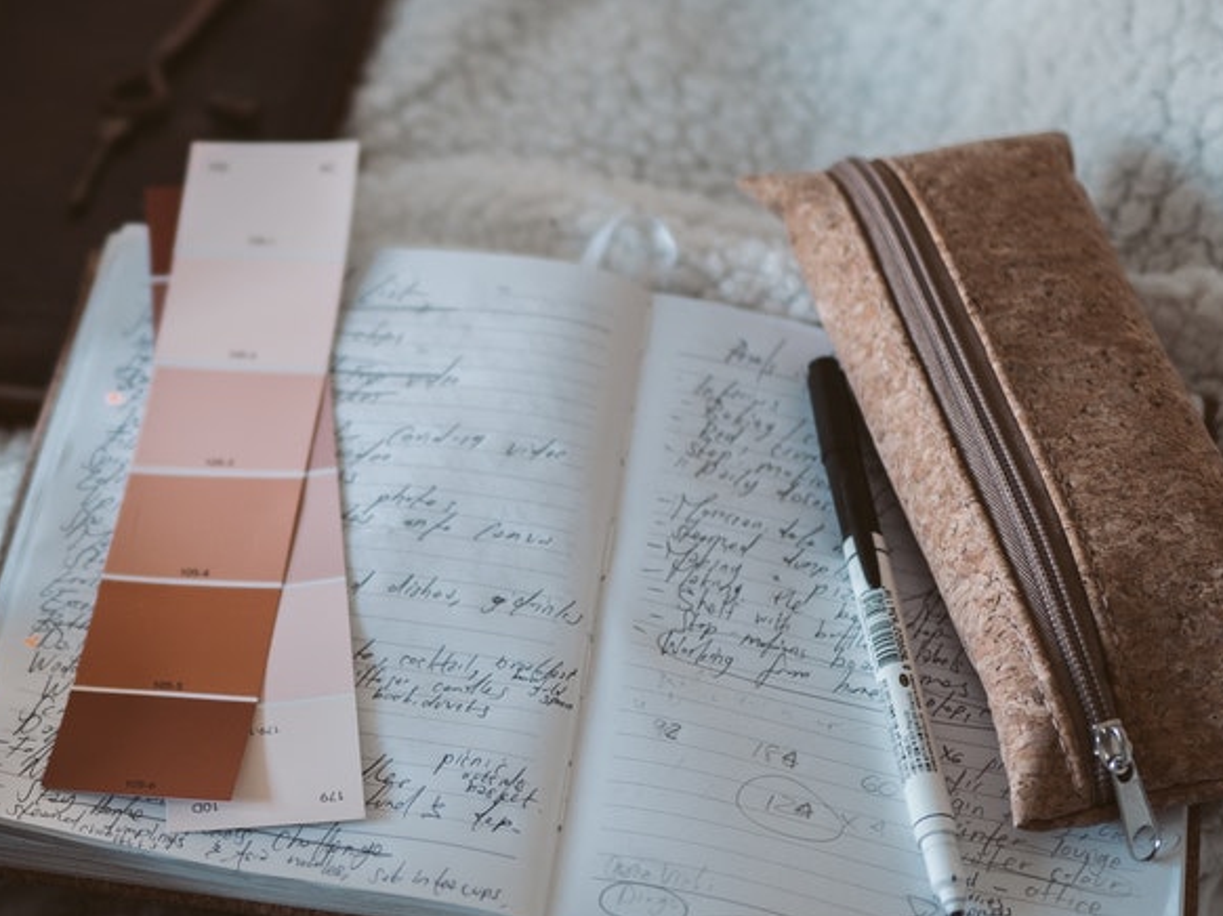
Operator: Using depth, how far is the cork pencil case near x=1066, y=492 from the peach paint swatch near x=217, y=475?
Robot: about 0.204 meters
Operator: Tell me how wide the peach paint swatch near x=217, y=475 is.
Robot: about 0.041 meters
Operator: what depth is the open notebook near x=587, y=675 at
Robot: about 0.645 meters
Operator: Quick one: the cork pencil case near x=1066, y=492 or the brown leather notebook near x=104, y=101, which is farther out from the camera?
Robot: the brown leather notebook
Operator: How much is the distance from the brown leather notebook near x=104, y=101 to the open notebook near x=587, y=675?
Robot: about 0.267 meters
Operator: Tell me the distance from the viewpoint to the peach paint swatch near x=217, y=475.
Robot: about 0.679 meters
